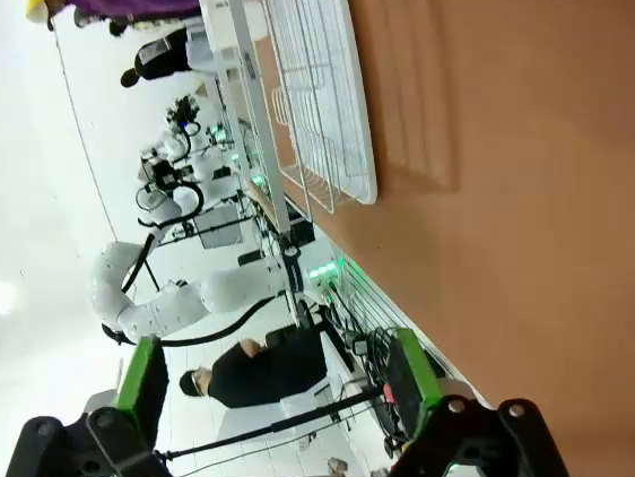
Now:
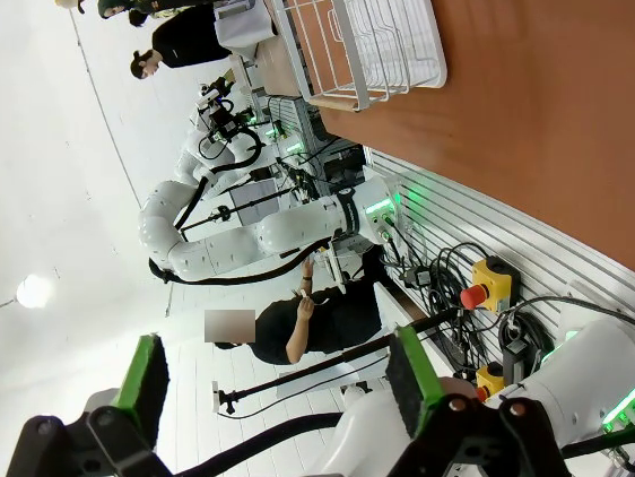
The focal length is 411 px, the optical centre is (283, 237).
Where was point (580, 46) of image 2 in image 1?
[511, 230]
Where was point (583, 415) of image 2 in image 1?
out of view
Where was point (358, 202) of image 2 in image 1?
[303, 265]
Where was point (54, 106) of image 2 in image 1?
[28, 108]
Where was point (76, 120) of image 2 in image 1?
[48, 123]
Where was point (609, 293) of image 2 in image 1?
hidden
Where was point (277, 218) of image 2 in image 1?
[218, 280]
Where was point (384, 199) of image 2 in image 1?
[329, 263]
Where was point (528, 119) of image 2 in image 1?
[449, 271]
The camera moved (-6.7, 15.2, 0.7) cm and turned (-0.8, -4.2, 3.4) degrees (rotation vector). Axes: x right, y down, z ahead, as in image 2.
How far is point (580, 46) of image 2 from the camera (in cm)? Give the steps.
Match in image 1: (511, 230)
Lens distortion: too large to triangulate
Depth by eye ≈ 27.2 cm
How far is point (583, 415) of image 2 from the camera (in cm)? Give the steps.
Match in image 1: out of view, so can't triangulate
Depth by eye ≈ 36.2 cm
